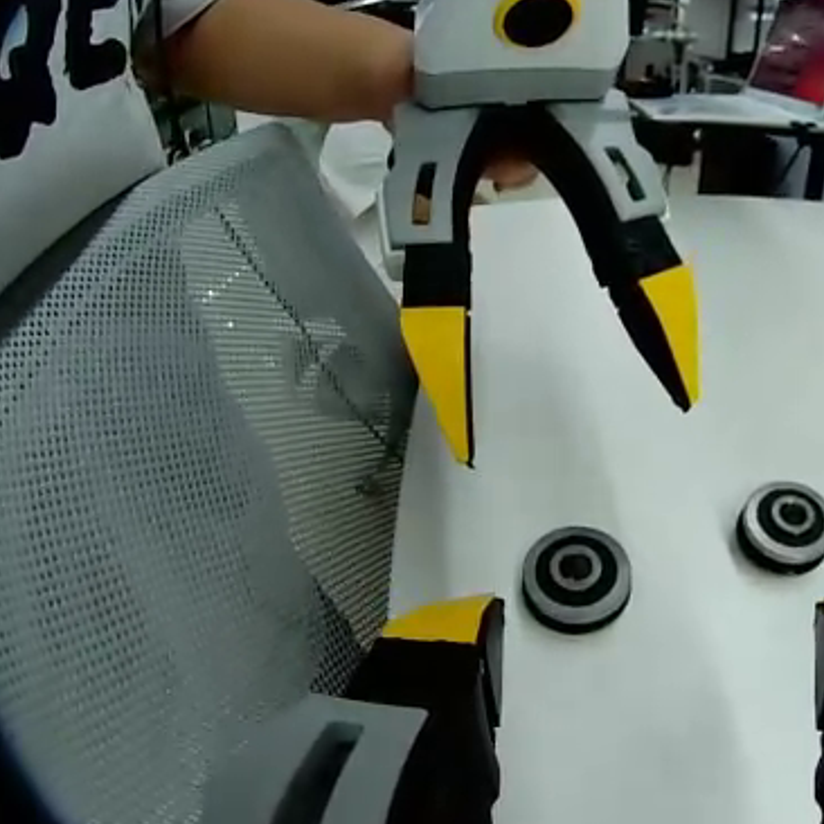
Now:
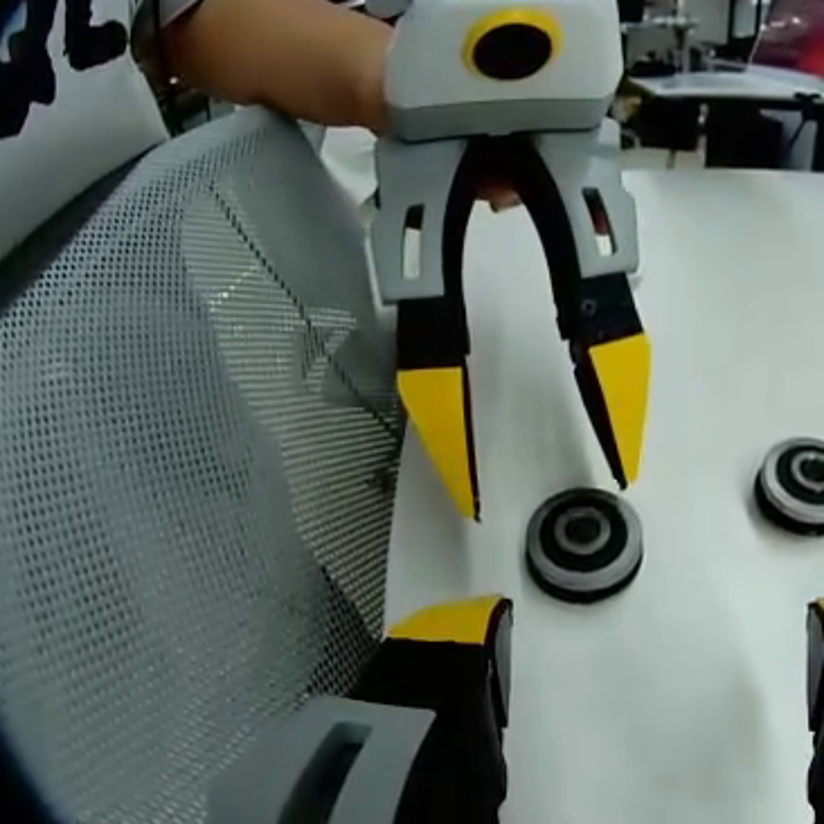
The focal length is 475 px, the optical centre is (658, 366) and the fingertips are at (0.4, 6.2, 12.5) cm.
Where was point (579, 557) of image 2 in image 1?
[572, 592]
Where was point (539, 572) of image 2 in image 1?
[534, 604]
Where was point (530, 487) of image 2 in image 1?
[525, 523]
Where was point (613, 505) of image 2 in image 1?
[604, 544]
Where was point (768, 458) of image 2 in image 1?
[751, 500]
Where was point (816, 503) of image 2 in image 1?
[793, 545]
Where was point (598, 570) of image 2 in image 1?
[590, 605]
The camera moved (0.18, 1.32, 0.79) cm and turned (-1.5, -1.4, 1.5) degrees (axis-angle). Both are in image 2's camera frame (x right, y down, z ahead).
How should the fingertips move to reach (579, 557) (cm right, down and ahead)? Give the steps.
In image 1: (572, 592)
Lens distortion: too large to triangulate
Estimated depth ~ 14.9 cm
Right of the camera ~ -2.7 cm
Down from the camera ~ 6.4 cm
From the fingertips = (right, down, depth) - fingertips = (-2.7, 6.4, 14.9) - (0.4, 6.2, 12.5) = (-3.1, 0.2, 2.4) cm
Between the fingers? no
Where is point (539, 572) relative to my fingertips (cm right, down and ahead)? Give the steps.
In image 1: (534, 604)
Lens distortion: too large to triangulate
Estimated depth ~ 14.9 cm
Right of the camera ~ -4.1 cm
Down from the camera ~ 7.1 cm
From the fingertips = (right, down, depth) - fingertips = (-4.1, 7.1, 14.9) - (0.4, 6.2, 12.5) = (-4.5, 0.9, 2.4) cm
Between the fingers? no
